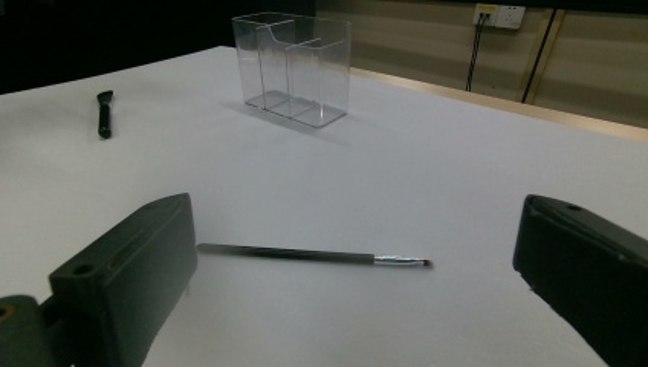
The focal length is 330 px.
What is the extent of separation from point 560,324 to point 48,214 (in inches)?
13.50

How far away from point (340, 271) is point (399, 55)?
151.9 cm

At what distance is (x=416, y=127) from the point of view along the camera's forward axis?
1.200 feet

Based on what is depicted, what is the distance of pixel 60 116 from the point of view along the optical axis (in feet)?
1.305

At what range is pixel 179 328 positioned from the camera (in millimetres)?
172

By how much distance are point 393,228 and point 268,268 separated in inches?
3.56

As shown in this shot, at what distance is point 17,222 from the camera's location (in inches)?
9.52

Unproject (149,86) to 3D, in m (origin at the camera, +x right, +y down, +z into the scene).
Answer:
(-0.258, -0.142, 0.488)

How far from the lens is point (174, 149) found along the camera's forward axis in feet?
1.084

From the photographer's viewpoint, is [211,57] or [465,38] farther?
[465,38]

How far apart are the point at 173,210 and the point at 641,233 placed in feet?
0.961

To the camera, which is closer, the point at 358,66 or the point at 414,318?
the point at 414,318

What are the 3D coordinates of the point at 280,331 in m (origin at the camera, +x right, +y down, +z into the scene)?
(-0.022, 0.077, 0.171)

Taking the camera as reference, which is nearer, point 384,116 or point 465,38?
point 384,116

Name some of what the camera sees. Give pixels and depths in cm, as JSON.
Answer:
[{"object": "thin brush", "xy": [306, 254], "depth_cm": 21.1}]

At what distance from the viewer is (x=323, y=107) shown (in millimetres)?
353

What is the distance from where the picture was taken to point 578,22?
112.4 cm

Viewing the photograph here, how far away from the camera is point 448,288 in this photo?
19.1 cm
